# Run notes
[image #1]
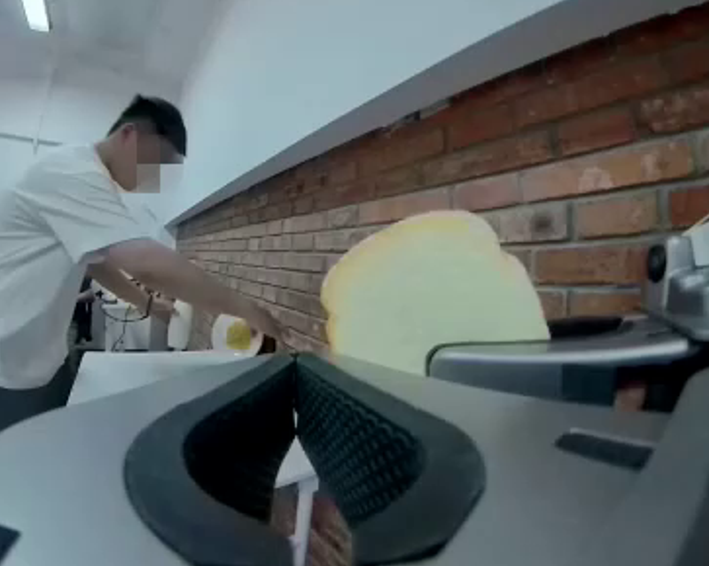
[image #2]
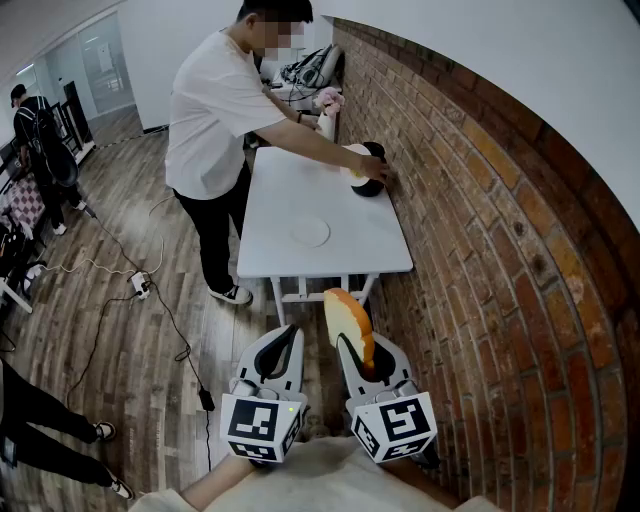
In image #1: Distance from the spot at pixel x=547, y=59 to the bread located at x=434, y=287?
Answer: About 0.482 meters.
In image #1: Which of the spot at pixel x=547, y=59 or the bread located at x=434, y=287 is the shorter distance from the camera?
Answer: The bread located at x=434, y=287 is closer.
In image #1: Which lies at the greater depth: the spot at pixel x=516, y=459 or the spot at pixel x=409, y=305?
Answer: My answer is the spot at pixel x=409, y=305.
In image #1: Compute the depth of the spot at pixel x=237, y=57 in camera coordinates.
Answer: 1.019 meters, roughly.
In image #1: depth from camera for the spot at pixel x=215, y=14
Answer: It's 1.539 meters away.
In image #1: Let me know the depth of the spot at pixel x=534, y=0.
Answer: About 0.232 meters from the camera.
